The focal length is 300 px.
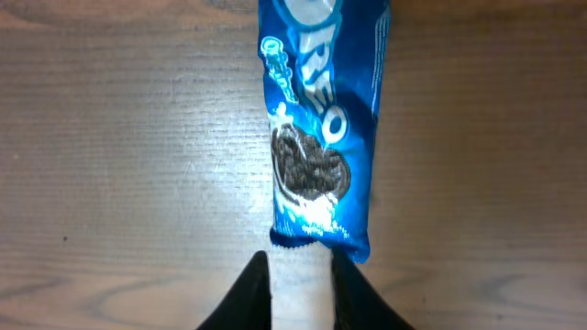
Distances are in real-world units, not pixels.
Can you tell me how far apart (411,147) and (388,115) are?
2.5 centimetres

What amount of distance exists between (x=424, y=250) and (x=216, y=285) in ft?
0.523

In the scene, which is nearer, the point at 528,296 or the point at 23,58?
the point at 23,58

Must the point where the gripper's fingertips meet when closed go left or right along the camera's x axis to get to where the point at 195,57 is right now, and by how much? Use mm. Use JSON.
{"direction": "left", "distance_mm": 45}

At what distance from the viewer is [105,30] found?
13.5 cm

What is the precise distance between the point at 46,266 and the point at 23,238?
29 millimetres

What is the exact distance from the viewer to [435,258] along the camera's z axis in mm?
218

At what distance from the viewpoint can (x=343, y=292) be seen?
0.070m

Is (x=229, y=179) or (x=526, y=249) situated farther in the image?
(x=526, y=249)

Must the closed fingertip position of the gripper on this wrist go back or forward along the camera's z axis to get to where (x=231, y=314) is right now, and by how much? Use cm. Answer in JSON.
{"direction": "back", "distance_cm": 3.4}

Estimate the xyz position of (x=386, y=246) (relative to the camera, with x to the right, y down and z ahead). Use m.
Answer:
(0.068, 0.058, 0.210)

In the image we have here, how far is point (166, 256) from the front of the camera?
21.6 centimetres

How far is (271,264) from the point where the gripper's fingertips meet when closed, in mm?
133

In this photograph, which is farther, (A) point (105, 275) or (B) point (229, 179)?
(A) point (105, 275)

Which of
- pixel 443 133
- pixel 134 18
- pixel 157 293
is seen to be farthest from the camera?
pixel 157 293

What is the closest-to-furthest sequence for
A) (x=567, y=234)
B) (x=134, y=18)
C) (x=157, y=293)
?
(x=134, y=18) → (x=567, y=234) → (x=157, y=293)

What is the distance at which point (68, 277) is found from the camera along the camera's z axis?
0.229 m

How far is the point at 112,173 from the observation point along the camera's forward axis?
177 mm

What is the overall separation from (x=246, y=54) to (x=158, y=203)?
111 millimetres

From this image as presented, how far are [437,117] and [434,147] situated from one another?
0.060 feet

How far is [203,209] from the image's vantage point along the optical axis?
19.2cm

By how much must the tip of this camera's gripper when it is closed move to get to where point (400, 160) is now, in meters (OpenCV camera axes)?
(0.064, -0.036, 0.078)

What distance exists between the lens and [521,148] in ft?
0.553

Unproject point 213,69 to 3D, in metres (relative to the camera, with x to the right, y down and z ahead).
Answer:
(-0.038, -0.046, 0.145)

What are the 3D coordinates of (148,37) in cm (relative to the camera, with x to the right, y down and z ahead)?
(-6.6, -5.9, 13.7)

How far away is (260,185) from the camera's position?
0.182 m

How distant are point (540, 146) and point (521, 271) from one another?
11.4cm
